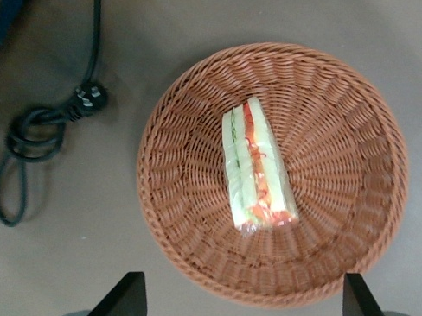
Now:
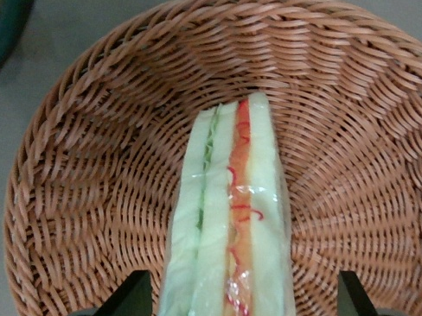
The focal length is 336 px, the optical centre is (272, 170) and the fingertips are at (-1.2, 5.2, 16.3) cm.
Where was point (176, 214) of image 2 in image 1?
[226, 163]
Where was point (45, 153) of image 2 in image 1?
[151, 153]
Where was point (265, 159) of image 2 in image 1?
[262, 130]
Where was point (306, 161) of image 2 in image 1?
[287, 128]
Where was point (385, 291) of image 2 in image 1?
[349, 192]
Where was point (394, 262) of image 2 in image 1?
[350, 174]
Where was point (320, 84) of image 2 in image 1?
[285, 83]
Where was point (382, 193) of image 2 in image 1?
[334, 137]
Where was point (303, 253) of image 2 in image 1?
[296, 179]
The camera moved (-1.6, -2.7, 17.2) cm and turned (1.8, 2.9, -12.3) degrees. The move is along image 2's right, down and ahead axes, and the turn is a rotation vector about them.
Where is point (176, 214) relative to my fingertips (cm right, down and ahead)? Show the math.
In image 1: (226, 163)
Lens distortion: small
Without the rotation = (226, 163) rotated by (-1.8, -2.9, 12.3) degrees = (210, 162)
Disparity in y = 162 - 214 = -52 px
Pixels from centre = 162 - 170 = -8 px
Depth = (focal length · move down - pixels from centre · move ahead) / disparity = (336 · (-2.7) - (-8) · 17.2) / (-52) = (-907.2 - (-137.6)) / (-52) = -769.6 / (-52) = 14.8 cm
Right of the camera = (x - centre x) · depth / focal length = (176 - 272) · 14.8 / 336 = -4.2 cm
Down from the camera = (y - centre y) · depth / focal length = (214 - 170) · 14.8 / 336 = 1.9 cm
Offset = (right, down, depth) - fingertips = (-4.2, 1.9, 14.8) - (-1.2, 5.2, 16.3) = (-3.0, -3.3, -1.5) cm
Is that point where the fingertips would close? no
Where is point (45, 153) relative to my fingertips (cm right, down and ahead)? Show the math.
In image 1: (151, 153)
Lens distortion: small
Without the rotation = (151, 153) rotated by (-1.8, -2.9, 12.3) degrees = (137, 136)
Disparity in x = 137 - 45 = 92 px
Pixels from centre = 137 - 272 = -135 px
Depth = (focal length · move right - pixels from centre · move ahead) / disparity = (336 · (-1.6) - (-135) · 17.2) / 92 = (-537.6 - (-2322)) / 92 = 1784.4 / 92 = 19.4 cm
Right of the camera = (x - centre x) · depth / focal length = (45 - 272) · 19.4 / 336 = -13.1 cm
Down from the camera = (y - centre y) · depth / focal length = (153 - 170) · 19.4 / 336 = -1.0 cm
Offset = (right, down, depth) - fingertips = (-13.1, -1.0, 19.4) - (-1.2, 5.2, 16.3) = (-11.9, -6.2, 3.1) cm
Is that point where the fingertips would close? no
